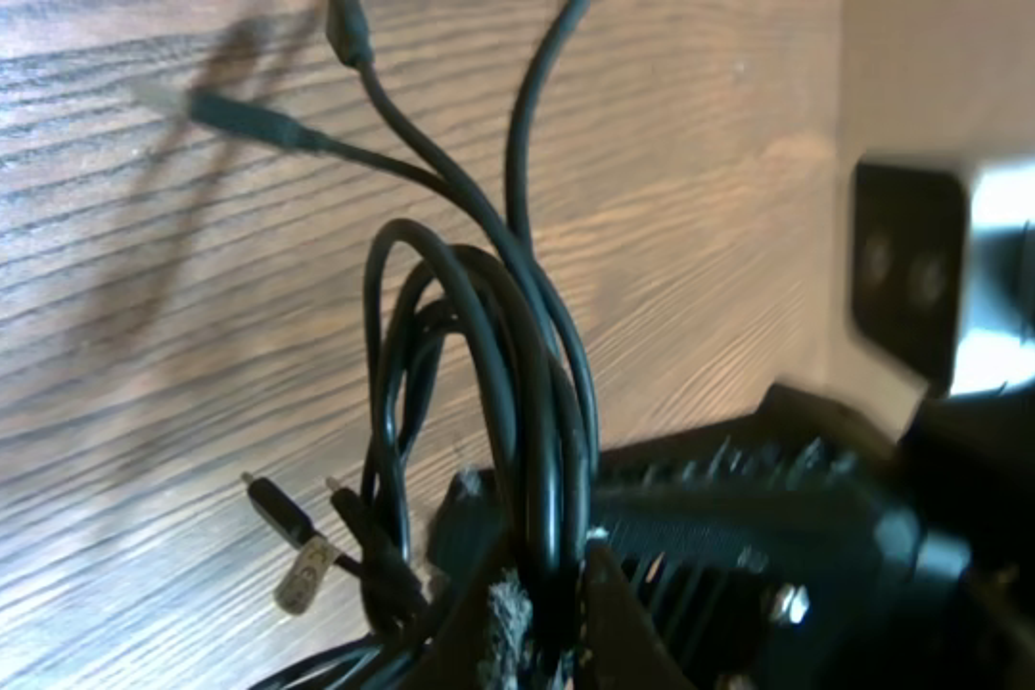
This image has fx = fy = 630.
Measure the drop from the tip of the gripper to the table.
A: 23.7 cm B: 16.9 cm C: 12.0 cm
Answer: B
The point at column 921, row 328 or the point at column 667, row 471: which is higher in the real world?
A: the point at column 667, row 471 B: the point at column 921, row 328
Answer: B
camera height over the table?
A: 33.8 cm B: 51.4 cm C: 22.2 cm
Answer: C
